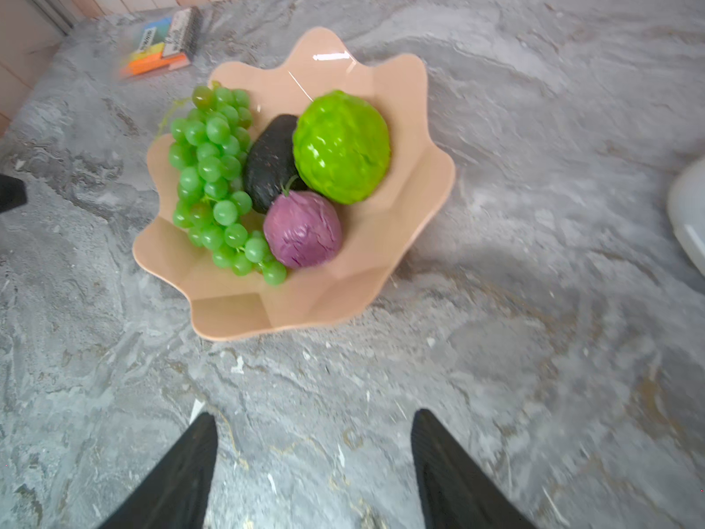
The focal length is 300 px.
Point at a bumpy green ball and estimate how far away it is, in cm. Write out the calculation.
Pixel: (342, 142)
Endpoints: (298, 121), (385, 171)
Size in pixels = √((385 - 298)² + (171 - 121)²) = 100 px
Real size ≈ 7.4 cm
Depth = focal length × real size / size in pixels = 300 × 7.4 / 100 = 22.2 cm
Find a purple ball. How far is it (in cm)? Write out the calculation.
Pixel: (303, 234)
Endpoints: (267, 240), (337, 217)
Size in pixels = √((337 - 267)² + (240 - 217)²) = 74 px
Real size ≈ 5.5 cm
Depth = focal length × real size / size in pixels = 300 × 5.5 / 74 = 22.3 cm
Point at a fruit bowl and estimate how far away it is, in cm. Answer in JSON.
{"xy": [238, 308], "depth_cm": 22.3}
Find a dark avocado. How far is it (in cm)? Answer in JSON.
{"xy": [271, 168], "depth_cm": 24.6}
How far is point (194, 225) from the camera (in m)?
0.244
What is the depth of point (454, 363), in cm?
21.2
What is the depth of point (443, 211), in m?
0.250
